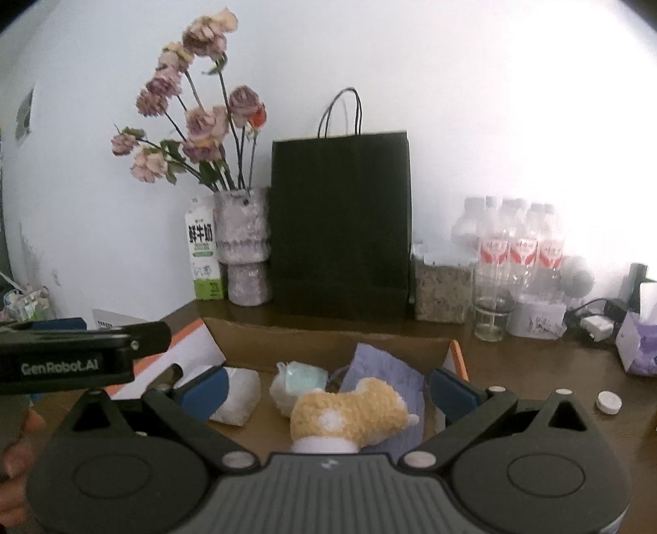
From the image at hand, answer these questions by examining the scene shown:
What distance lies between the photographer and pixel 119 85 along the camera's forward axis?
2.383ft

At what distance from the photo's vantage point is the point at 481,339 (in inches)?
17.95

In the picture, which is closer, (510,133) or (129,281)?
(510,133)

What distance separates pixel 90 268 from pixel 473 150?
4.420ft

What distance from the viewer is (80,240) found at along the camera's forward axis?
97.0 centimetres

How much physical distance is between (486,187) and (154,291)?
95.3 centimetres

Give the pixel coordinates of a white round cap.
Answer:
[609, 402]

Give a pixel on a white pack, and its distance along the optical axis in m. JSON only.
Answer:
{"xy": [238, 395], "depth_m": 0.292}

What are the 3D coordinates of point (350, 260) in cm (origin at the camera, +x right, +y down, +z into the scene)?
(3.8, -1.2, 53.5)

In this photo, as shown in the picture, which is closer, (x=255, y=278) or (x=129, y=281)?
(x=255, y=278)

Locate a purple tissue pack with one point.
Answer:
[644,345]

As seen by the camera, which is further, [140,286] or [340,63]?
[140,286]

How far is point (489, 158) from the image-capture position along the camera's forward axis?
1.695ft

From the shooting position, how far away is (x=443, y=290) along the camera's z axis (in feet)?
1.650

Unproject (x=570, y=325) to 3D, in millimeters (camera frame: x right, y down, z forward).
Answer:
(467, 100, 453)

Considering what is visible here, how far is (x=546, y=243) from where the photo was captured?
478mm

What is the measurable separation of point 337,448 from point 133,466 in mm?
195

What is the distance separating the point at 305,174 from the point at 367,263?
191 mm

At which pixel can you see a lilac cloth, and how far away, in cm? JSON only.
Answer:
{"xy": [386, 370], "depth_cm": 31.2}

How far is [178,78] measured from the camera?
1.341 feet

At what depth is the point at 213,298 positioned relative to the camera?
0.677 meters
